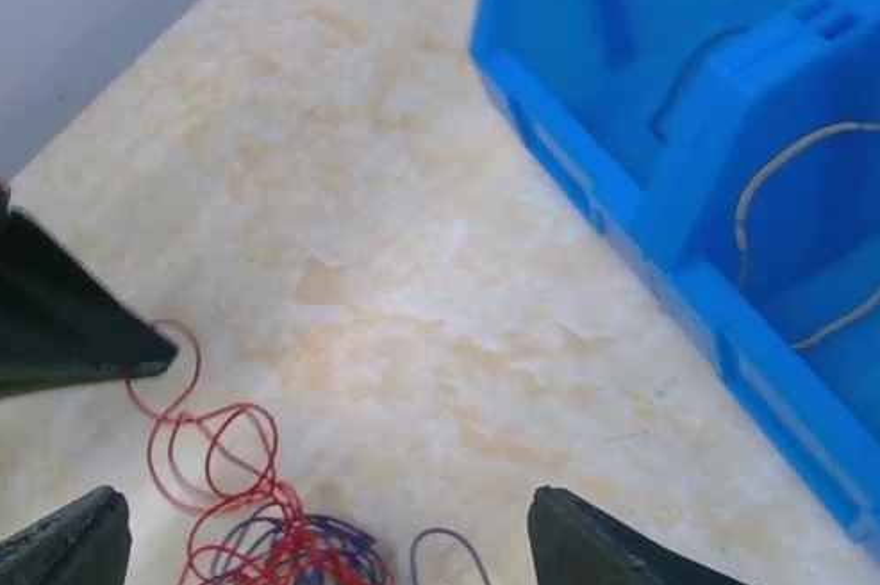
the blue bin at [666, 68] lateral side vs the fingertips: Right.
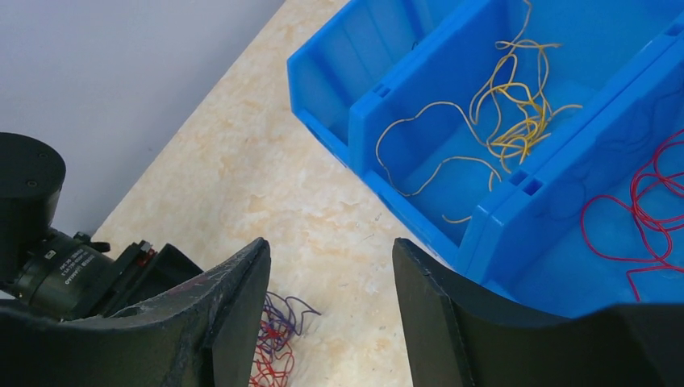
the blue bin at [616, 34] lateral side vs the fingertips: Right.
